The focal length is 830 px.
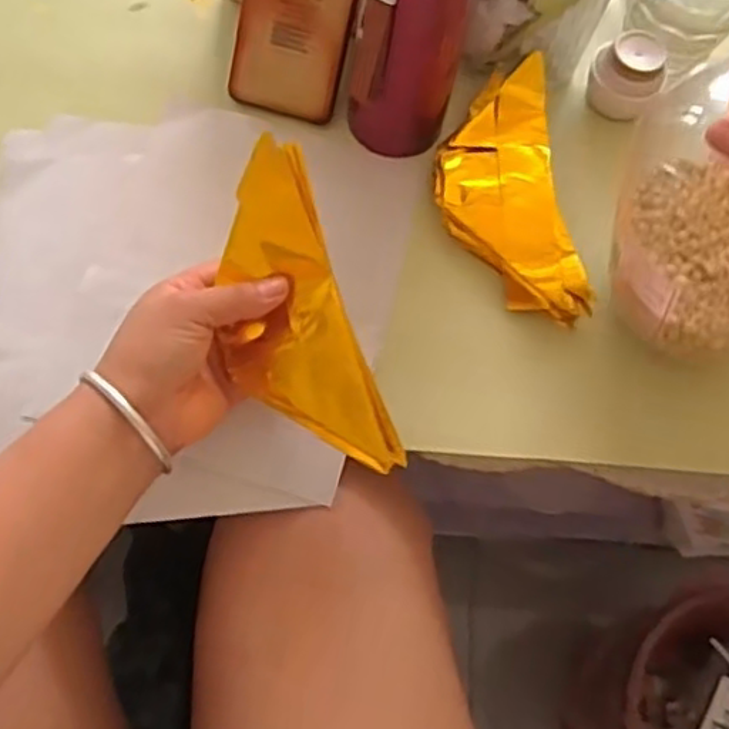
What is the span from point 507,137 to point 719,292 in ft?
0.576

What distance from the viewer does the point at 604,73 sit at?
22.80 inches

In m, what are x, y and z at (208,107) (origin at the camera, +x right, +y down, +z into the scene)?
(-0.109, -0.182, 0.570)

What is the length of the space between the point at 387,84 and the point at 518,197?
113 millimetres

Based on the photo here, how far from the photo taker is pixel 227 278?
0.458 m

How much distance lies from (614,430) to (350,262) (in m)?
0.195

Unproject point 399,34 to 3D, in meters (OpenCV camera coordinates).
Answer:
(0.021, -0.196, 0.480)

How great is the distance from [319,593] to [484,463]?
0.469 ft

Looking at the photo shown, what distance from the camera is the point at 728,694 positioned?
0.771m

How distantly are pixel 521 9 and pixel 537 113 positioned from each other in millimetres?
70

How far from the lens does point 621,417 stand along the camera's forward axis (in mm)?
521

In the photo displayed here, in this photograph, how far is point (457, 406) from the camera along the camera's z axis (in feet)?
1.750

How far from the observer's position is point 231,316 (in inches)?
17.20

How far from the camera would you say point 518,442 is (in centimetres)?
53.3

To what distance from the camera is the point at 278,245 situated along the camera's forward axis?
1.476 feet

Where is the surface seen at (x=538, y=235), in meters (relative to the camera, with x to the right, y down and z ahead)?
(0.113, -0.085, 0.534)

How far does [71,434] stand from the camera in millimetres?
392

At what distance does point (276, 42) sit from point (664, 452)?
36.6 centimetres
